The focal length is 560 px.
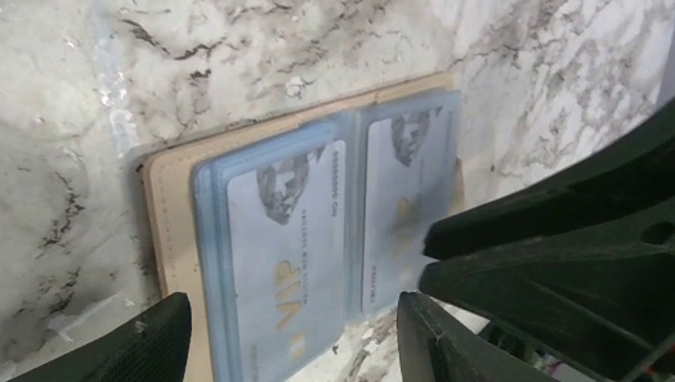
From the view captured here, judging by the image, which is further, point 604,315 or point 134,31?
point 604,315

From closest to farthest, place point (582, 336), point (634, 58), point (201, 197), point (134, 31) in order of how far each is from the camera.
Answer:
point (134, 31) → point (201, 197) → point (582, 336) → point (634, 58)

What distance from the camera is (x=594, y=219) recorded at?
0.209 meters

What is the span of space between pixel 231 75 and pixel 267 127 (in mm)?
23

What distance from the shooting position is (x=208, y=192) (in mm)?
161

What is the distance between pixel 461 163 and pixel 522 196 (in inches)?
3.32

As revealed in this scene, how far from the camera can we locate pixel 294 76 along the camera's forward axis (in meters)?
0.186

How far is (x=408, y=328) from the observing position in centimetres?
13.2

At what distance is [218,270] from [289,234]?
30 millimetres

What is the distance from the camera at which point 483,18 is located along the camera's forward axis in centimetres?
27.3

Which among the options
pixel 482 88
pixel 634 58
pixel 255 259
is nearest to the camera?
pixel 255 259

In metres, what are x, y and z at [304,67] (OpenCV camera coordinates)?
(-0.011, -0.041, 0.188)

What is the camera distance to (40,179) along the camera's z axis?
13.0 cm

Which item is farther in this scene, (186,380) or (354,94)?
(354,94)

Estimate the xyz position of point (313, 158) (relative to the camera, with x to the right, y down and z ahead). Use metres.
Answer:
(-0.008, -0.011, 0.193)

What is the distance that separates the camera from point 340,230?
211 mm

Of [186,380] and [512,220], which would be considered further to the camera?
[512,220]

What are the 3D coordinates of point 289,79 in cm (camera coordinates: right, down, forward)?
(-1.6, -3.6, 18.4)

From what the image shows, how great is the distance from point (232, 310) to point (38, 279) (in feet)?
0.207

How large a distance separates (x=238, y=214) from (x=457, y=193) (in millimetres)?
155

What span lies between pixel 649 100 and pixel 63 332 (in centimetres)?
60.0

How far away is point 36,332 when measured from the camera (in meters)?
0.137

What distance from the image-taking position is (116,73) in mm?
138
